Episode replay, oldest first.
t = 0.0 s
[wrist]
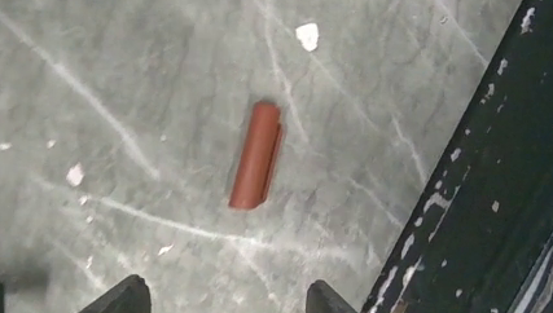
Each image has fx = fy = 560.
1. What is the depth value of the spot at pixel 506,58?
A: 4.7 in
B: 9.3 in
B
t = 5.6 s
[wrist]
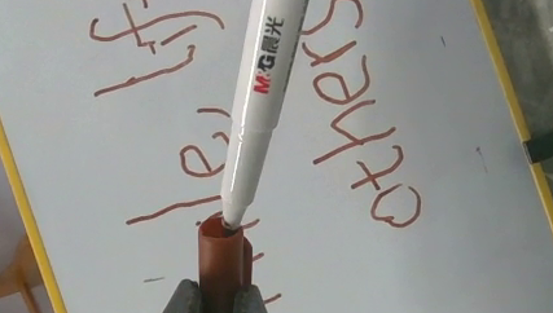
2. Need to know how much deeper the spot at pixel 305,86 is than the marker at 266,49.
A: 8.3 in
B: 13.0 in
A
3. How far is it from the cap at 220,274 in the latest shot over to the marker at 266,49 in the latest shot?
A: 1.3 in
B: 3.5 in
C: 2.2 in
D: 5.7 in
C
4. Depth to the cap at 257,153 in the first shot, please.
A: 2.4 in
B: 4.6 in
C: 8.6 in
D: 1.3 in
C
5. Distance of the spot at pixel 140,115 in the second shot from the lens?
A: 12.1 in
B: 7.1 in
A
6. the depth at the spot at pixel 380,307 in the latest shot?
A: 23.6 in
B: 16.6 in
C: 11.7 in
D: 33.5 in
C
